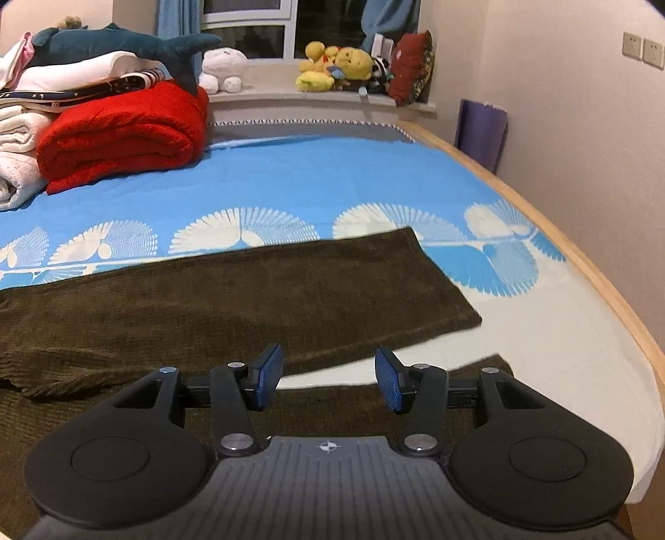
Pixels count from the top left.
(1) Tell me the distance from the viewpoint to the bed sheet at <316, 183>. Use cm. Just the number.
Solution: 73.4
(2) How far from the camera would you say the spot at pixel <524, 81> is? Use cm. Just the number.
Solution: 88.7
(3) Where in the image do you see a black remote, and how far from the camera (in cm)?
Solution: no black remote visible
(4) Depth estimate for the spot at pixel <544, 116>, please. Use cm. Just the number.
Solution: 84.7
